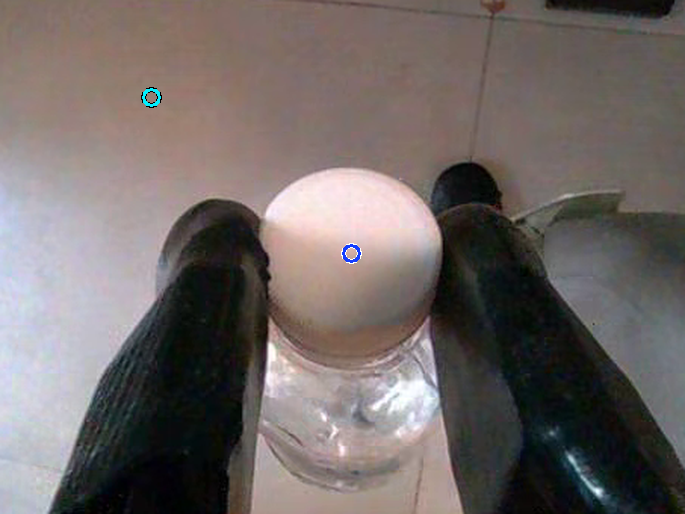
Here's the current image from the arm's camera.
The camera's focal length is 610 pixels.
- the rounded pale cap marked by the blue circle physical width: 24 millimetres
